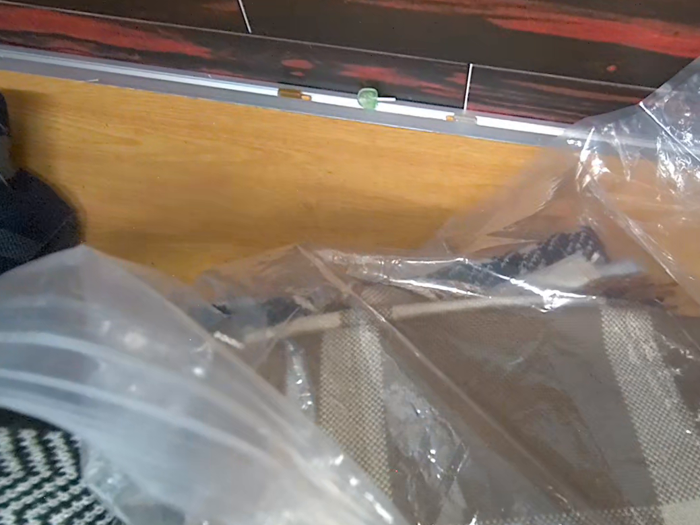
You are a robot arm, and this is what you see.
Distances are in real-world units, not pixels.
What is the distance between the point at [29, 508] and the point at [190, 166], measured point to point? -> 333 millimetres
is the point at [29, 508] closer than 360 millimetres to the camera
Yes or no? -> Yes
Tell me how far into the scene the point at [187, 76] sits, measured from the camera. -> 542 millimetres
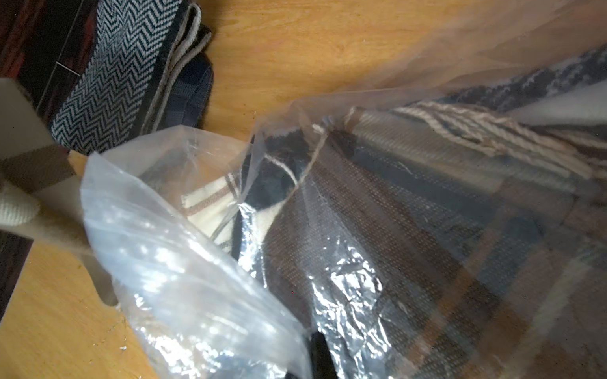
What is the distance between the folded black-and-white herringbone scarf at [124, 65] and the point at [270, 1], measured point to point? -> 213 millimetres
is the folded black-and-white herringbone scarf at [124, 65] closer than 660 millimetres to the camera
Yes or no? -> Yes
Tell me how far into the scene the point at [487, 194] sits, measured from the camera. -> 136 millimetres
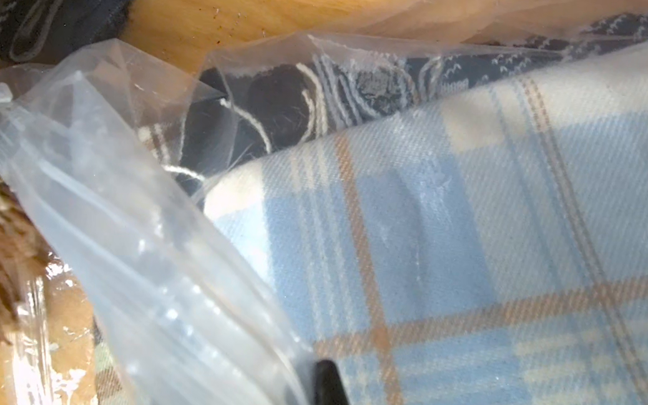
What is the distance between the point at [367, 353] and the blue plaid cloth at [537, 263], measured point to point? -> 79 millimetres
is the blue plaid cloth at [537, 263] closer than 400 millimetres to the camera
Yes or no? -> Yes
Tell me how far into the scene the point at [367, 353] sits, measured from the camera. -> 187 millimetres
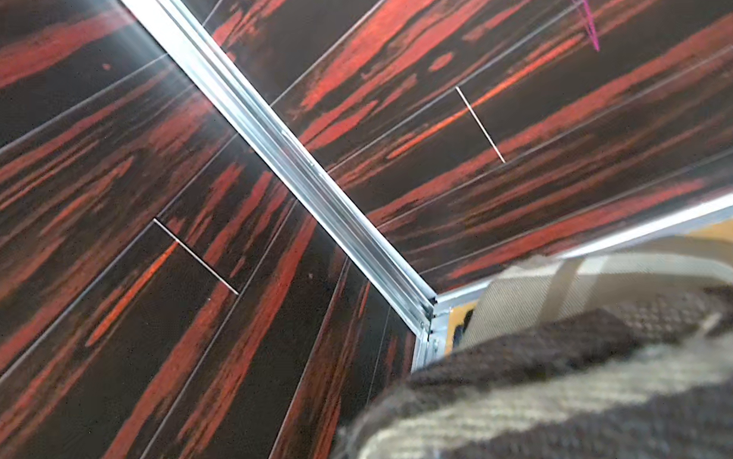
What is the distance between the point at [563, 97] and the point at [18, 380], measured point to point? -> 527 millimetres
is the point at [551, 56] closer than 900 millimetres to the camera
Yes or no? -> Yes
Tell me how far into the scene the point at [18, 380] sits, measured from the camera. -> 279 millimetres
